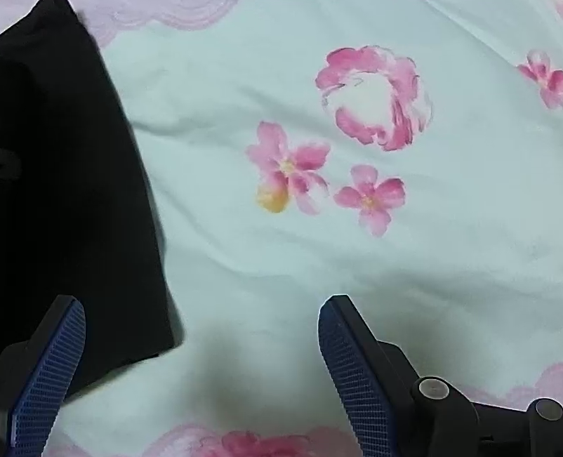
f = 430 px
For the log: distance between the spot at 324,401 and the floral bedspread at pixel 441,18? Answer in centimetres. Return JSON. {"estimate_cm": 24.8}
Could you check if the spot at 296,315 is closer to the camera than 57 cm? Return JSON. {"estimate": true}
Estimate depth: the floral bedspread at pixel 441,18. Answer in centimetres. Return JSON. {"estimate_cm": 25.4}
